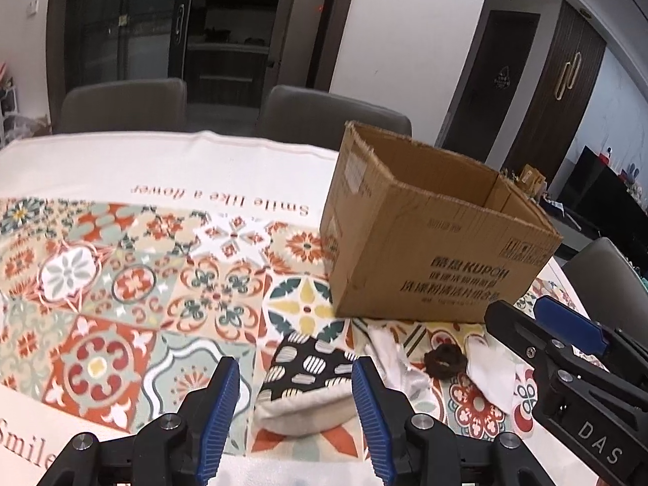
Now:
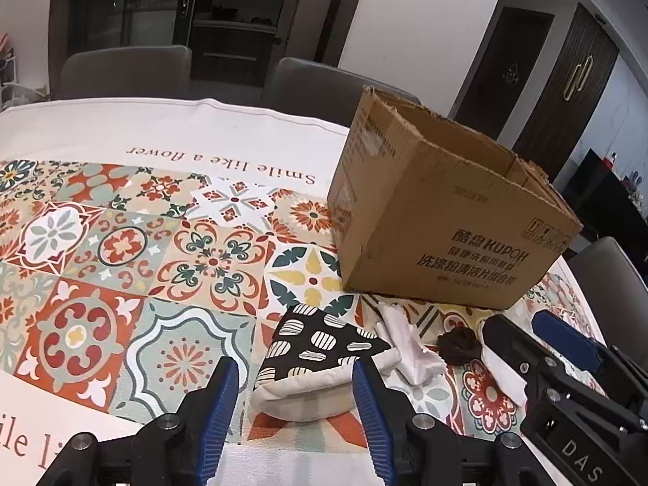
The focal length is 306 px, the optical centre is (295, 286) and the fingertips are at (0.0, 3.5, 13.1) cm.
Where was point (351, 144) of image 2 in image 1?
[337, 180]
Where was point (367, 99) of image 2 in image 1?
[349, 137]
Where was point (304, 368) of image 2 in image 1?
[296, 390]
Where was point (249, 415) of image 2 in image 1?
[251, 431]
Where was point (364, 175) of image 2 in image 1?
[347, 212]
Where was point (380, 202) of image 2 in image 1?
[361, 238]
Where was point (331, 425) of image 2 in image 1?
[325, 437]
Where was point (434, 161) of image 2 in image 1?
[405, 200]
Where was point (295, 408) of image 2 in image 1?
[292, 423]
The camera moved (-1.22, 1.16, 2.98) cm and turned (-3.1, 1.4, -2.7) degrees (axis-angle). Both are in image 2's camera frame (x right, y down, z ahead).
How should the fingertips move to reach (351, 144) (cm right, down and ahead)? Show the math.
Match in image 1: (337, 180)
Lens distortion: too large to triangulate
Estimated depth ≈ 28.2 cm
Right of the camera ≈ 5.6 cm
Down from the camera ≈ -14.4 cm
Offset = (right, down, depth) - fingertips = (5.6, -14.4, 28.2) - (0.0, 3.5, 13.1) = (5.6, -17.9, 15.1) cm
Between the fingers? no
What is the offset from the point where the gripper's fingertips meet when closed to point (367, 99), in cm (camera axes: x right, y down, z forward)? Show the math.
Match in image 1: (349, 137)
Lens distortion: too large to triangulate
Estimated depth ≈ 23.9 cm
Right of the camera ≈ 6.7 cm
Down from the camera ≈ -17.4 cm
Offset = (right, down, depth) - fingertips = (6.7, -17.4, 23.9) - (0.0, 3.5, 13.1) = (6.7, -20.9, 10.8) cm
Between the fingers? no
